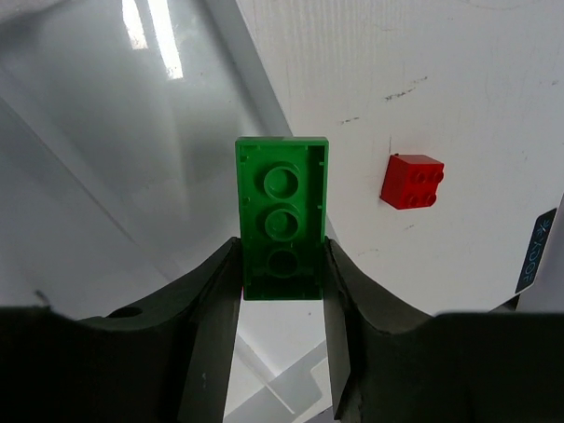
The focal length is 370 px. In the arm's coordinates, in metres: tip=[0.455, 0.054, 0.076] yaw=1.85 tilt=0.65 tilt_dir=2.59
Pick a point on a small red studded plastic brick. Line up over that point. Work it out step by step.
Small red studded plastic brick: at (413, 175)
Spot straight below the gripper: (283, 245)
Offset right in the picture ~ 0.111 m
Offset up in the picture ~ -0.004 m
Picture right, in the arm's axes = (cos(yaw), sin(yaw)) = (cos(1.85), sin(1.85)) = (-0.276, 0.961)
Picture up, in the arm's axes = (-sin(yaw), cos(yaw)) = (-0.961, -0.276)
Move = offset right * picture right + offset up * picture up = 0.111 * (-0.276, 0.961) + (-0.004) * (-0.961, -0.276) = (-0.027, 0.108) m
Goal = tip + move = (0.455, 0.054) + (-0.027, 0.108) = (0.428, 0.162) m
Length of the move = sqrt((-0.027)**2 + 0.108**2) = 0.111 m
Lined up before the move (within 0.02 m)? 0.111 >= 0.02, so no
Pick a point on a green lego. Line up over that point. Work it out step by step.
Green lego: at (281, 170)
Spot straight below the gripper: (283, 245)
Offset right in the picture ~ -0.004 m
Offset up in the picture ~ 0.034 m
Picture right, in the arm's axes = (cos(yaw), sin(yaw)) = (cos(1.85), sin(1.85)) = (-0.276, 0.961)
Picture up, in the arm's axes = (-sin(yaw), cos(yaw)) = (-0.961, -0.276)
Move = offset right * picture right + offset up * picture up = -0.004 * (-0.276, 0.961) + 0.034 * (-0.961, -0.276) = (-0.032, -0.013) m
Goal = tip + move = (0.455, 0.054) + (-0.032, -0.013) = (0.423, 0.041) m
Length of the move = sqrt((-0.032)**2 + (-0.013)**2) = 0.035 m
Lined up before the move (within 0.02 m)? 0.035 >= 0.02, so no
